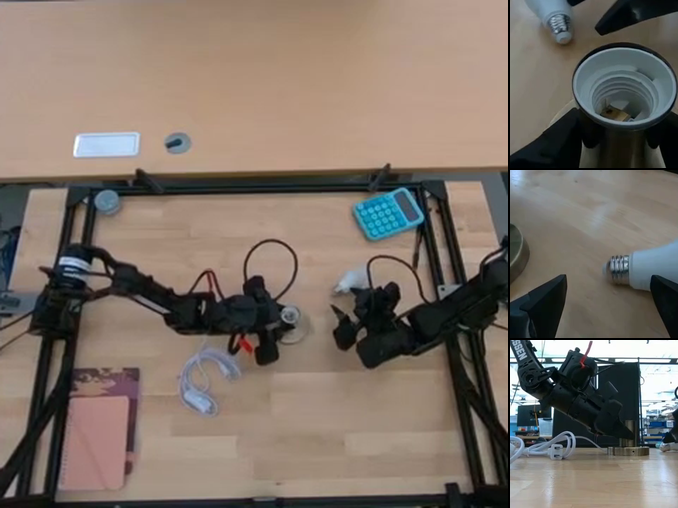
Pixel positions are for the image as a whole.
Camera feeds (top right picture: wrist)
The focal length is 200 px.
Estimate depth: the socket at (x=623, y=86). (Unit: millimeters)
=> Approximately 88 mm.
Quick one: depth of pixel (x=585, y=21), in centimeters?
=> The camera is 24.1 cm from pixel (x=585, y=21).
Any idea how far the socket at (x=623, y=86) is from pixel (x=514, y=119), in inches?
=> It's about 4.3 in.
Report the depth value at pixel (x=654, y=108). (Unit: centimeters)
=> 7.8 cm from the camera.
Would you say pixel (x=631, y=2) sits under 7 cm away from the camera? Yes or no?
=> no
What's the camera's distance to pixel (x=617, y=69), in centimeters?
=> Roughly 8.4 cm from the viewpoint.
